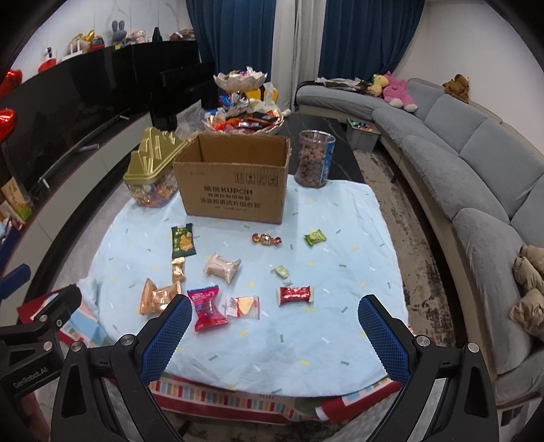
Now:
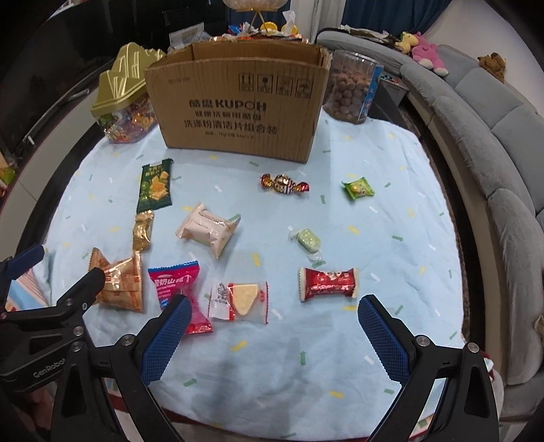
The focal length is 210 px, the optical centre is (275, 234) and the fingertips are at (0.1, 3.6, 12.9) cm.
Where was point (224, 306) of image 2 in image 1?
[234, 309]
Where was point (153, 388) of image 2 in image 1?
[185, 366]
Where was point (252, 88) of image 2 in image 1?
[243, 181]
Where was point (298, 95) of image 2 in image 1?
[270, 184]
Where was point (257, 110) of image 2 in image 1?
[247, 194]
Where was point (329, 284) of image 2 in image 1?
[293, 294]
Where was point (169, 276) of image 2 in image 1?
[201, 294]
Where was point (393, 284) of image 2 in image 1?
[340, 294]
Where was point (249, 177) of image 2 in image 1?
[244, 236]
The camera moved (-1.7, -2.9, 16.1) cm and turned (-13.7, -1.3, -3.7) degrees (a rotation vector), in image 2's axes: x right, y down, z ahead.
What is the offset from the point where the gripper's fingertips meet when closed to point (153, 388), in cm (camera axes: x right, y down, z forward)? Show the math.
Match in image 1: (185, 366)
Lens distortion: too large to triangulate
Estimated depth: about 14.5 cm
Right of the camera: about -12.6 cm
Down from the camera: about 16.0 cm
Offset = (right, down, depth) - fingertips = (-12.6, 16.0, 14.5) - (0.1, 3.6, 12.9) = (-12.7, 12.4, 1.6) cm
Is that point where the fingertips would close? no
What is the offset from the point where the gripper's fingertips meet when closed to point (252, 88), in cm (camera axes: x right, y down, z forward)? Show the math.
Match in image 1: (243, 181)
Lens distortion: too large to triangulate
Estimated depth: about 19.1 cm
Right of the camera: about -2.6 cm
Down from the camera: about -16.2 cm
Offset = (right, down, depth) - fingertips = (-2.6, -16.2, 19.1) - (0.1, 3.6, 12.9) = (-2.7, -19.8, 6.2) cm
Is that point where the fingertips would close? no
